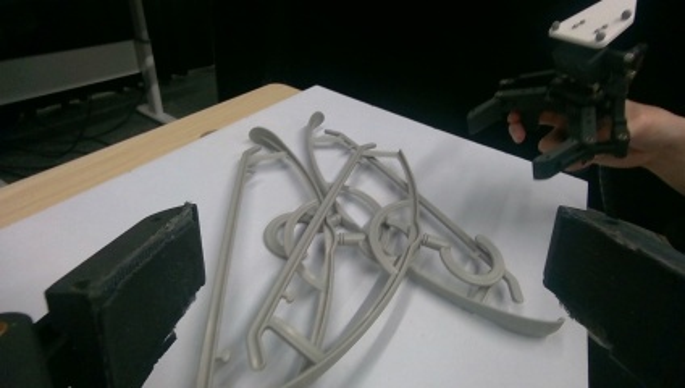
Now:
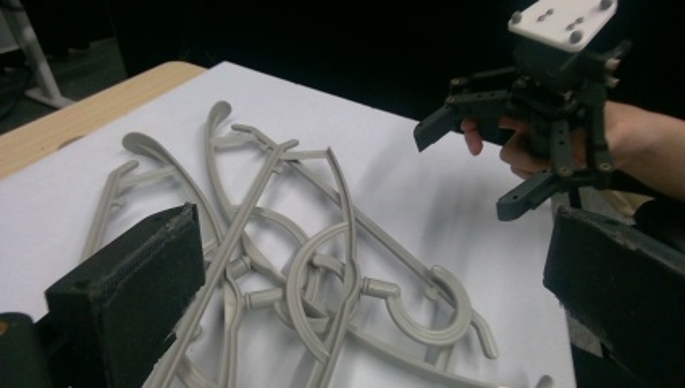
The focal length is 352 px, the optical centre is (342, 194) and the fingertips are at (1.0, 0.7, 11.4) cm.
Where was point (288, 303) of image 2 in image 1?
[370, 241]
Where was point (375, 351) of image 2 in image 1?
[429, 286]
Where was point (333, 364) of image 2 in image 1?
[398, 283]
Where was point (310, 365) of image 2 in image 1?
[383, 283]
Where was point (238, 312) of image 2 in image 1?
[334, 244]
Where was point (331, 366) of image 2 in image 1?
[397, 283]
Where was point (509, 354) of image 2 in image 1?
[533, 305]
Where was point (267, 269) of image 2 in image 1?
[353, 224]
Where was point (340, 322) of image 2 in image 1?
[404, 260]
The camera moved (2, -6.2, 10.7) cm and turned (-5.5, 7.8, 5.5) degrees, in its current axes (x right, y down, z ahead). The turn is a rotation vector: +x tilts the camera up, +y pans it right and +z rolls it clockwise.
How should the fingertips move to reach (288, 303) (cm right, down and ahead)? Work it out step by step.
Same point in image 1: (370, 241)
Lens distortion: small
Corrected for the turn = (370, 241) rotated by (5.5, -7.8, -5.5) degrees = (325, 206)
Disparity in y = 206 − 303 = -97 px
Pixels from centre = 206 − 194 = 12 px
Depth = (focal length × move down − pixels from centre × move ahead) / disparity = (352 × (-6.2) − 12 × 10.7) / (-97) = (-2182.4 − 128.4) / (-97) = -2310.8 / (-97) = 23.8 cm
Right of the camera = (x − centre x) × depth / focal length = (288 − 342) × 23.8 / 352 = -3.7 cm
Down from the camera = (y − centre y) × depth / focal length = (303 − 194) × 23.8 / 352 = 7.4 cm
From the fingertips = (right, down, depth) − fingertips = (-3.7, 7.4, 23.8) − (1.0, 0.7, 11.4) = (-4.7, 6.7, 12.4) cm
If I closed now, would that point be between the fingertips? no
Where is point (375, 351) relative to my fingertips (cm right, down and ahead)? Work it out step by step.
Same point in image 1: (429, 286)
Lens distortion: small
Corrected for the turn = (429, 286) rotated by (5.5, -7.8, -5.5) degrees = (385, 243)
Disparity in y = 243 − 351 = -108 px
Pixels from centre = 243 − 194 = 49 px
Depth = (focal length × move down − pixels from centre × move ahead) / disparity = (352 × (-6.2) − 49 × 10.7) / (-108) = (-2182.4 − 524.3) / (-108) = -2706.7 / (-108) = 25.1 cm
Right of the camera = (x − centre x) × depth / focal length = (375 − 342) × 25.1 / 352 = 2.4 cm
Down from the camera = (y − centre y) × depth / focal length = (351 − 194) × 25.1 / 352 = 11.2 cm
From the fingertips = (right, down, depth) − fingertips = (2.4, 11.2, 25.1) − (1.0, 0.7, 11.4) = (1.4, 10.5, 13.7) cm
If I closed now, would that point be between the fingertips? no
